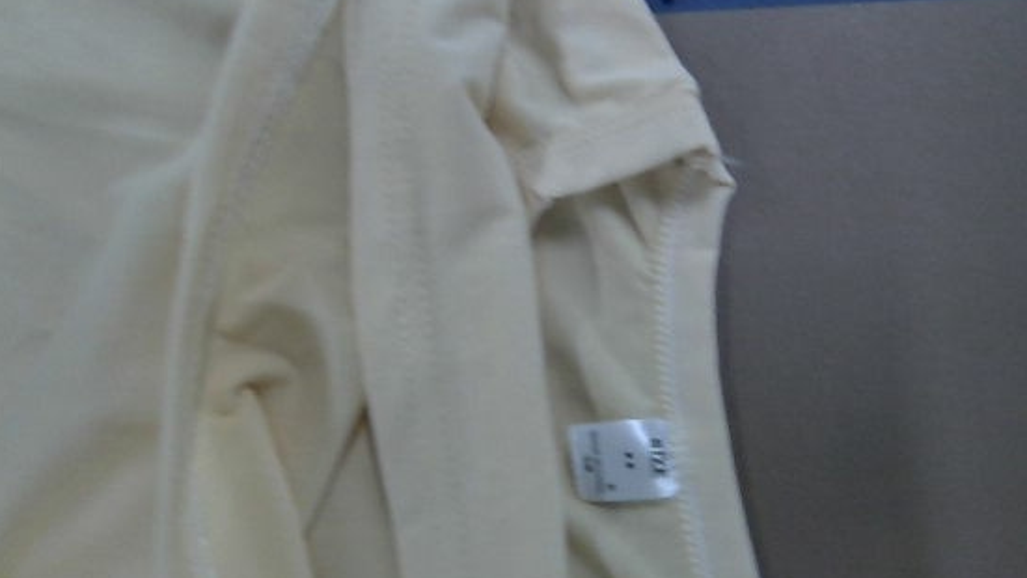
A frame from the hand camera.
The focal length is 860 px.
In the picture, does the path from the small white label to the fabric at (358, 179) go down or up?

Up.

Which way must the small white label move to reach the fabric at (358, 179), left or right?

Left.

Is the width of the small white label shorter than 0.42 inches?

Nope.

